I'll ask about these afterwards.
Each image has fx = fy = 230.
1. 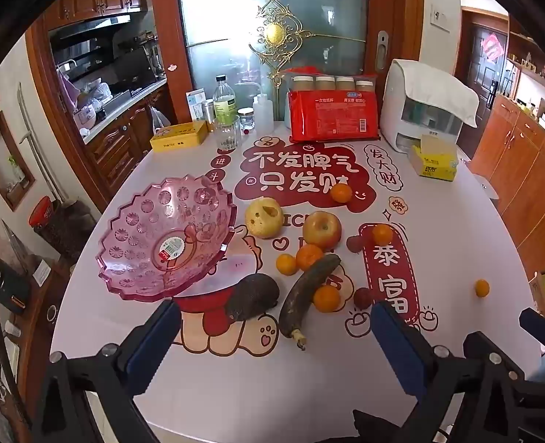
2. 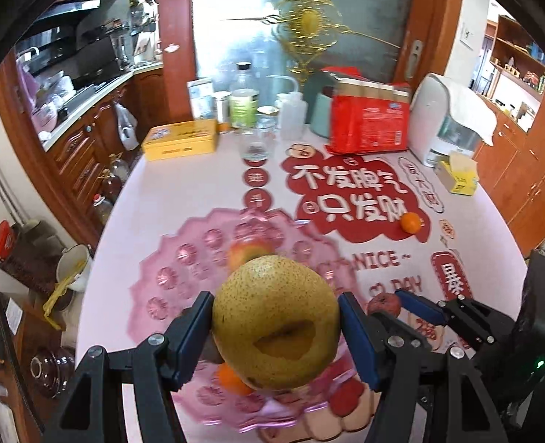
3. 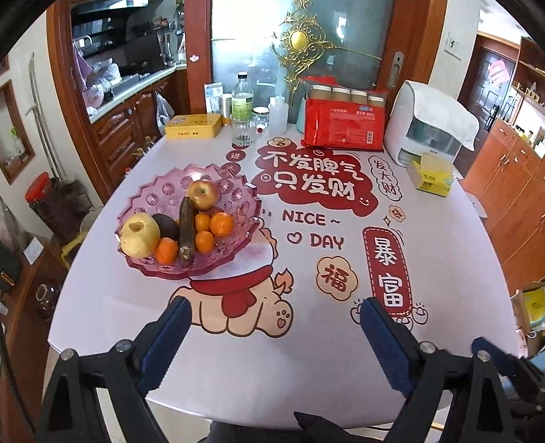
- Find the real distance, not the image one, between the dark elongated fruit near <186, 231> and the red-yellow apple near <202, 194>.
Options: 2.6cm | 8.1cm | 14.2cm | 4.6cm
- 8.1cm
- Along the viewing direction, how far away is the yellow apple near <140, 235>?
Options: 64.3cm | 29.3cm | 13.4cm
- 29.3cm
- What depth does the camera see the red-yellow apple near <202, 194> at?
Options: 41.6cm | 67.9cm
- 41.6cm
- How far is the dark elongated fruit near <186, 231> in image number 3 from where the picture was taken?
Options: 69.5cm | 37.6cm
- 37.6cm
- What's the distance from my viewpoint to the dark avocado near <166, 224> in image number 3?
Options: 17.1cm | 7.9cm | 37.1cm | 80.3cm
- 37.1cm
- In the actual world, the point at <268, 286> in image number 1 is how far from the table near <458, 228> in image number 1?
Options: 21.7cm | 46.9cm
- 46.9cm
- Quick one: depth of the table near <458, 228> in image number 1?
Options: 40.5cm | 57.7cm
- 40.5cm
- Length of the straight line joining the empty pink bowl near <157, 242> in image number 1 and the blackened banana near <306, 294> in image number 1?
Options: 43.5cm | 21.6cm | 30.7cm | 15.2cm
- 30.7cm
